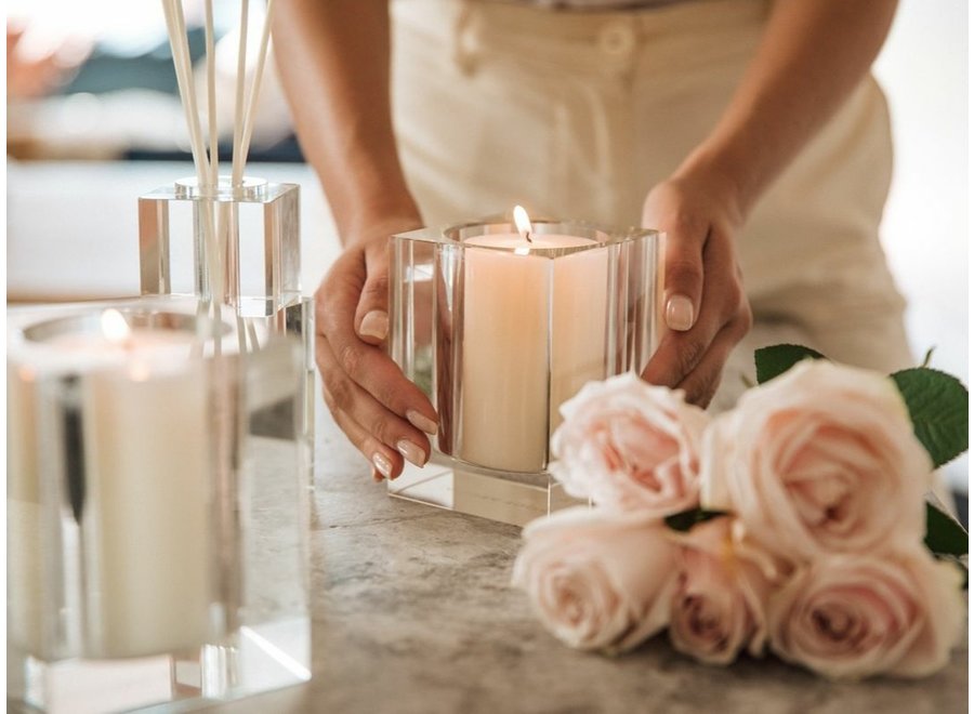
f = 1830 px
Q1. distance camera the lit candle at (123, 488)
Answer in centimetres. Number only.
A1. 59.3

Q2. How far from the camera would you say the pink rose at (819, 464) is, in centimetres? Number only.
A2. 60.0

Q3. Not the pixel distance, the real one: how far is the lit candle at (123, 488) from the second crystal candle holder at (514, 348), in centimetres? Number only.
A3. 20.4

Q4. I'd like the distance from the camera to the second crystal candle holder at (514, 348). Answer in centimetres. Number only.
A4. 74.5

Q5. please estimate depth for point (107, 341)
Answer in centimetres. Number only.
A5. 60.7

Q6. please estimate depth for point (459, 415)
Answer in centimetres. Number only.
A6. 76.3

